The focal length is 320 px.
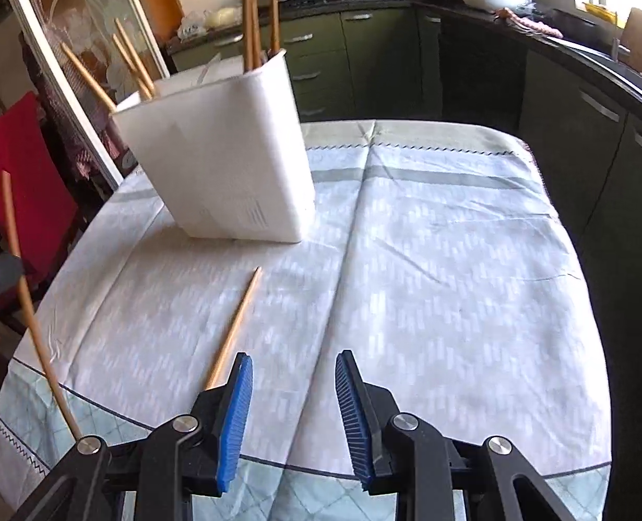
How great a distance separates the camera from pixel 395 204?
0.979ft

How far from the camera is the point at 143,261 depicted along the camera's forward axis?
1.015ft

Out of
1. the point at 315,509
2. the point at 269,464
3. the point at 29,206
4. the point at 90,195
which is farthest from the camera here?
the point at 90,195

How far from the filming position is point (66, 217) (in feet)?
3.234

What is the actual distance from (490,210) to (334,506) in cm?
27.8

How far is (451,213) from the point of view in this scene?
283mm

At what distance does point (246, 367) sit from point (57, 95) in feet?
3.187

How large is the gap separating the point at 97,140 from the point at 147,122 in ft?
2.620

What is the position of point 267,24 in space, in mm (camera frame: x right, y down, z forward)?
(-224, -1163, 1249)

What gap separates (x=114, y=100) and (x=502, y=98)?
1328 millimetres

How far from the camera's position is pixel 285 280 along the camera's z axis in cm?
26.1

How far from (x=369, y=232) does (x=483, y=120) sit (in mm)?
1118

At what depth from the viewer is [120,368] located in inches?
8.93

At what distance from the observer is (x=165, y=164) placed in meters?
0.236

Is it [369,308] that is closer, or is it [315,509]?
[315,509]

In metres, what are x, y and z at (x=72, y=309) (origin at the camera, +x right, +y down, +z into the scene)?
(-0.282, 0.051, 0.283)

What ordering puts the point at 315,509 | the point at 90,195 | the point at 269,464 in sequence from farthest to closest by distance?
the point at 90,195
the point at 269,464
the point at 315,509

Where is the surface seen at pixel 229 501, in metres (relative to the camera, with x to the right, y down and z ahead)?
(-0.054, 0.150, 0.153)

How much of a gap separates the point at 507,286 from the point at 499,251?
0.036 metres

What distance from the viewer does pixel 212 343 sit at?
232 mm

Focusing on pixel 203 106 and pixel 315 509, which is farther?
pixel 203 106

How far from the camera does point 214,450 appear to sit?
0.067 metres

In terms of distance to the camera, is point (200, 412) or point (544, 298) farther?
point (544, 298)
